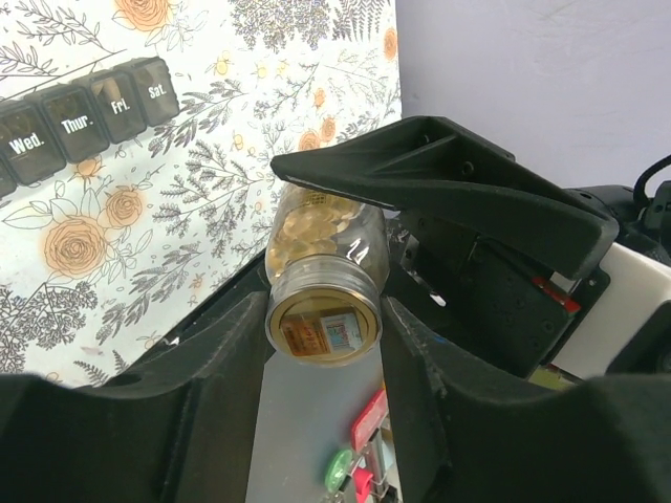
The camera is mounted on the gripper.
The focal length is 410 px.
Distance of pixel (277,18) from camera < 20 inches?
yep
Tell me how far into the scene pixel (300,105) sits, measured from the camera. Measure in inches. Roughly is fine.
around 17 inches
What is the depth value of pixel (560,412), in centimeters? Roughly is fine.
around 4 centimeters
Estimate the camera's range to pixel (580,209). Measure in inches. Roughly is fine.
around 5 inches
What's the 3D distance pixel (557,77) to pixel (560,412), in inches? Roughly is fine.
around 24 inches
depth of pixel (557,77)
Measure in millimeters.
around 521 millimeters
